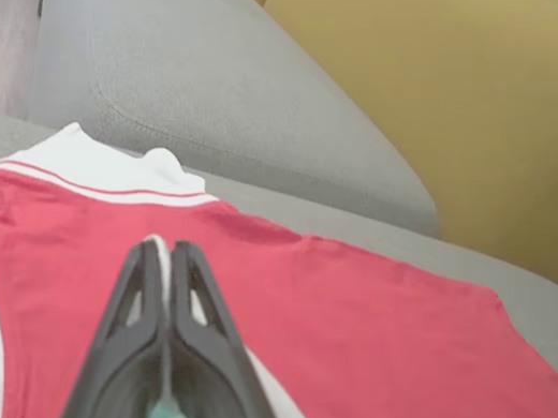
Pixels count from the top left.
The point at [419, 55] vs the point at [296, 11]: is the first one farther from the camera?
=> no
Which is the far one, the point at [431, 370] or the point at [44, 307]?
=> the point at [431, 370]
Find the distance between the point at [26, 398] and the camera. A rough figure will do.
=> 7 inches
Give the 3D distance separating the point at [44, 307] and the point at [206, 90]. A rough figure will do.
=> 19 inches
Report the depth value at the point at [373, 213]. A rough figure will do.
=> 29 inches
